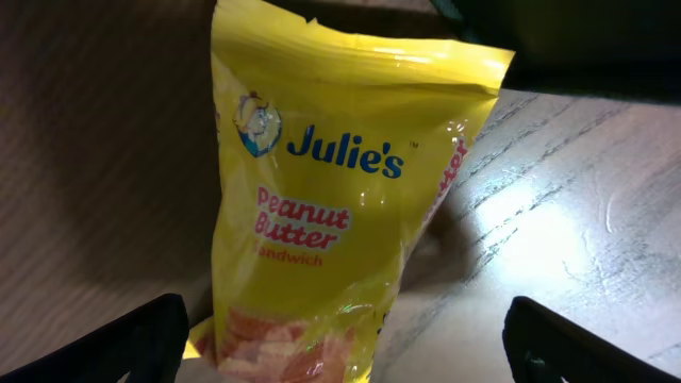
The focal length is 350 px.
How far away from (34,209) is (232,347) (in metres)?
0.078

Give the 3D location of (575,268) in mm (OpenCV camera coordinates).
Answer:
(73, 24, 109)

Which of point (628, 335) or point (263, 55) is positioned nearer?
point (263, 55)

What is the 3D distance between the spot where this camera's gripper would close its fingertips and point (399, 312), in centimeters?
2.8

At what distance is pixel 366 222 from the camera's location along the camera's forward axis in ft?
0.244

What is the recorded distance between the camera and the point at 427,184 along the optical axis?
7.4 centimetres

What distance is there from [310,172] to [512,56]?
0.153 ft

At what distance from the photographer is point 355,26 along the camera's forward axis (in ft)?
0.285

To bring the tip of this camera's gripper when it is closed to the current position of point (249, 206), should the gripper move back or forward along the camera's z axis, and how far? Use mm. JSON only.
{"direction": "back", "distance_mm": 19}

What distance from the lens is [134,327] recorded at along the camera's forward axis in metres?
0.073

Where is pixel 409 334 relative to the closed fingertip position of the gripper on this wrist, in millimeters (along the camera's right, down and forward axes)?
(23, 15, 23)

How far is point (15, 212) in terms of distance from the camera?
4.15 inches

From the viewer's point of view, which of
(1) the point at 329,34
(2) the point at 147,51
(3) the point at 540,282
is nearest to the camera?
(1) the point at 329,34

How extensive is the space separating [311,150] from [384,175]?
16mm

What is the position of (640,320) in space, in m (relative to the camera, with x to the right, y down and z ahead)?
(0.099, 0.043, 0.114)

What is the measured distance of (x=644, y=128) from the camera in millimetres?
94

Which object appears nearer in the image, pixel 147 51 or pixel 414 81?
pixel 414 81

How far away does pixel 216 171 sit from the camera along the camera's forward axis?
10.0 cm

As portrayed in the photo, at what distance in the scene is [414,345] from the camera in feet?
0.391

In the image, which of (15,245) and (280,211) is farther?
(15,245)

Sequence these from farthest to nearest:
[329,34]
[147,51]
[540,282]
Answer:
1. [540,282]
2. [147,51]
3. [329,34]

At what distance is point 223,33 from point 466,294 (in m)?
0.101

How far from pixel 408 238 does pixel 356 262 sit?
0.013 m

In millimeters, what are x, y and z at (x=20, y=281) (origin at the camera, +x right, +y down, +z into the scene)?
(-107, 30, 113)

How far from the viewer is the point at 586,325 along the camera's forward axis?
115 millimetres

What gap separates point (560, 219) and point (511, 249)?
0.017 m

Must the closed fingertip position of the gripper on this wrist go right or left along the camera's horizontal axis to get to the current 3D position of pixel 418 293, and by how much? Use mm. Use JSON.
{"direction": "right", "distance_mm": 25}
